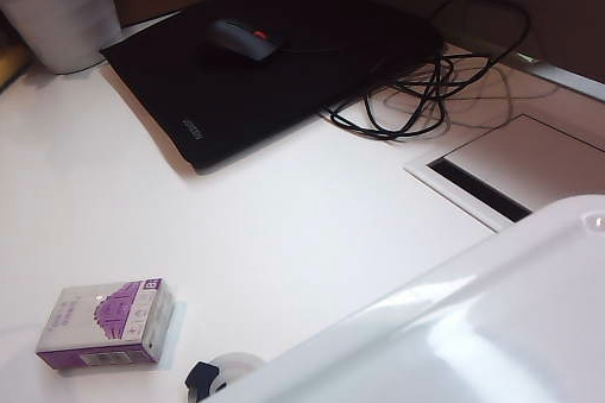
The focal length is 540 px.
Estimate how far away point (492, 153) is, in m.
0.420
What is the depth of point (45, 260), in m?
0.459
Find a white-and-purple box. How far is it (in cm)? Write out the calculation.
Pixel: (113, 323)
Endpoints: (45, 328), (169, 319)
Size in the image = √((169 − 45)² + (328 − 319)²) = 124 px
Real size ≈ 8.0 cm
Distance = focal length × real size ÷ size in the image = 540 × 8.0 ÷ 124 = 34.8 cm
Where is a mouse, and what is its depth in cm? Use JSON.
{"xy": [229, 35], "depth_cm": 58.5}
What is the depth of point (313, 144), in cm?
48.8
